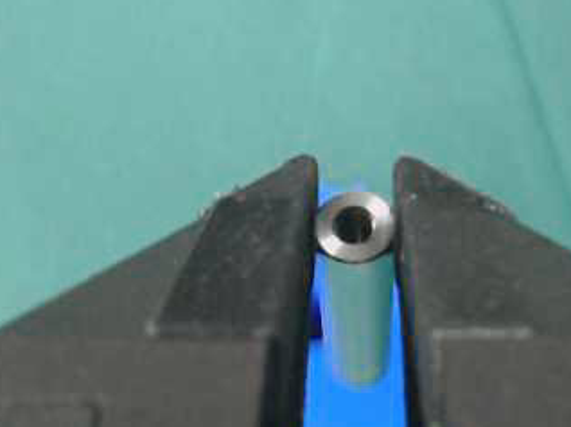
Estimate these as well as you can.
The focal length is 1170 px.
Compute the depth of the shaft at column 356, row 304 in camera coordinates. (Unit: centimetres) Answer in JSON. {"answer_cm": 15.5}
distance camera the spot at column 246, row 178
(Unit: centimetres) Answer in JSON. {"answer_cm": 30.8}
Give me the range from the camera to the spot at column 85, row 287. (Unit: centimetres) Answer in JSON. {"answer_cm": 10.7}
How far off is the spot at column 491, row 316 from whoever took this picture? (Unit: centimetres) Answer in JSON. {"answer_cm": 10.0}
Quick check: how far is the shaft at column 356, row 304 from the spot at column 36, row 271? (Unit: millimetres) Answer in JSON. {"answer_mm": 159}
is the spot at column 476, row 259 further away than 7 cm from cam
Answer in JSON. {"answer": true}
